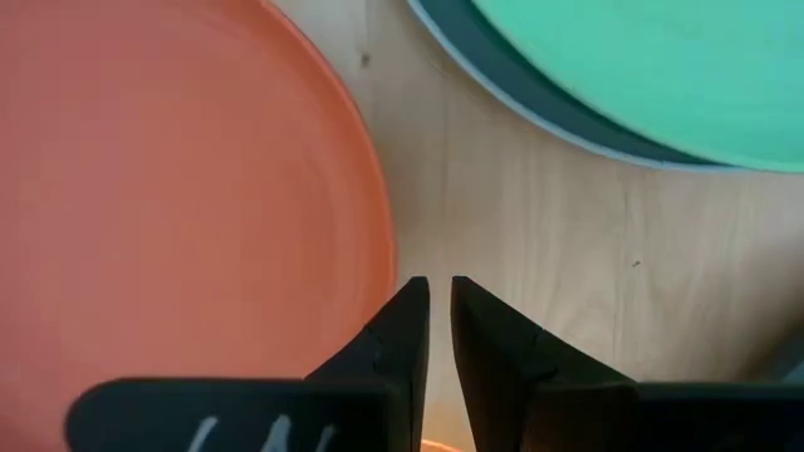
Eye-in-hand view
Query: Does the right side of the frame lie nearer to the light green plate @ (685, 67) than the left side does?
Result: yes
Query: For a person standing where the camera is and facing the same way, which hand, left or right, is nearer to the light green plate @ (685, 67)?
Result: right
